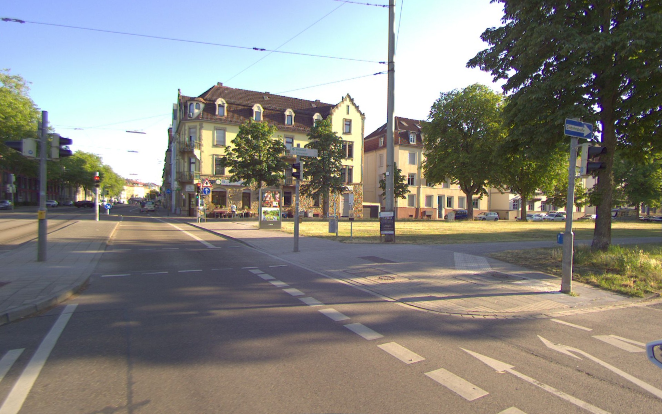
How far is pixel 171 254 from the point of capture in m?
10.3

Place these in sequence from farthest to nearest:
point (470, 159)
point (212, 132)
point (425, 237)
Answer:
1. point (212, 132)
2. point (470, 159)
3. point (425, 237)

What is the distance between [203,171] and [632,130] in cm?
3968

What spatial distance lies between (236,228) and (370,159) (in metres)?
42.9

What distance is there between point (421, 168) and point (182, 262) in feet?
141

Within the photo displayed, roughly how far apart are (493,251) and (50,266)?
12791 mm

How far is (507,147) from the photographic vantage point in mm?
13143

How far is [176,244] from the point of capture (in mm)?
12861

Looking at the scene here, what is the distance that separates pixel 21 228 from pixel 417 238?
64.4ft

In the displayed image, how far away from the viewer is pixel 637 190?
59611mm

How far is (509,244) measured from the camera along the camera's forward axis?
14708 mm

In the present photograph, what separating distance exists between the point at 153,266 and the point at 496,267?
879 centimetres

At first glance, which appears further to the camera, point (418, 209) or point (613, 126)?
point (418, 209)

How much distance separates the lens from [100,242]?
1180cm

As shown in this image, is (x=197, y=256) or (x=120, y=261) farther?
(x=197, y=256)

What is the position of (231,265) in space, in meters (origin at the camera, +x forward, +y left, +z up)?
(8.78, 2.65, -1.40)

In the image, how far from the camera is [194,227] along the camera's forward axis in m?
22.4

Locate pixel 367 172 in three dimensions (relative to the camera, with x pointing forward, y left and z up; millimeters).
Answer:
(61579, -6151, 6393)

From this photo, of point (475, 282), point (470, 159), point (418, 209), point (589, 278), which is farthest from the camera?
point (418, 209)

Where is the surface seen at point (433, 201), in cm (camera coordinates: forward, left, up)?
(5711, -1690, 135)

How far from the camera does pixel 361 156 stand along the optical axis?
5082cm

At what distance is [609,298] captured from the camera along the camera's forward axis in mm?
6617

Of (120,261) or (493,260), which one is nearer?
(120,261)
